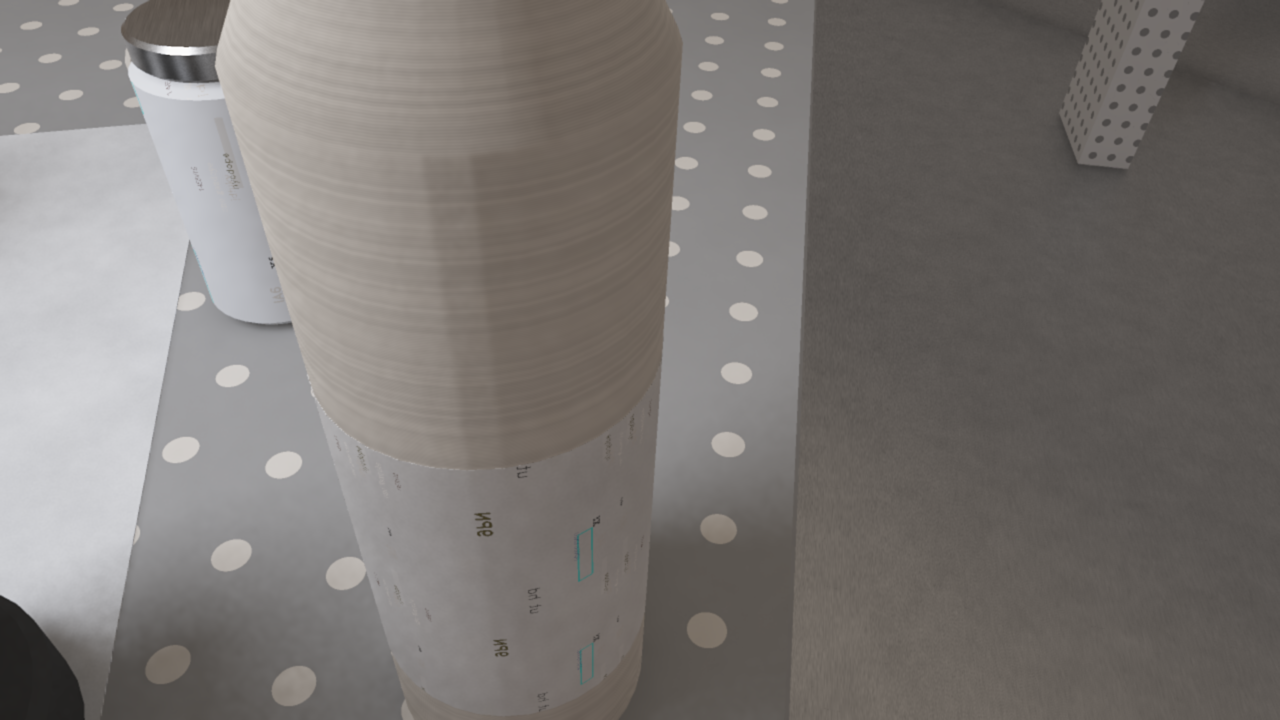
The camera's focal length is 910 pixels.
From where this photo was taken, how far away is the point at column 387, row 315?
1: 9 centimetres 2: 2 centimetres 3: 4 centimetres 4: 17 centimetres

4

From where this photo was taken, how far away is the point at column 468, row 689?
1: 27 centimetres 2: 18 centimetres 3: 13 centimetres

1

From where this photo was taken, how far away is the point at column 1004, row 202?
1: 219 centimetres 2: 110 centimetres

1

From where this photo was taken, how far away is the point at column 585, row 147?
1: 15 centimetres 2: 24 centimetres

1

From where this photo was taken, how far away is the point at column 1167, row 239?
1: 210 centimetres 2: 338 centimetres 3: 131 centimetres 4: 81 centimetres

1

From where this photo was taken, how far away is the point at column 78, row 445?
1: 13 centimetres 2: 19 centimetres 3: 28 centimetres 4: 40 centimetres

4

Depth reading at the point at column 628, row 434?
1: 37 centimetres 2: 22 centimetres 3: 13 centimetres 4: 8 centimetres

2

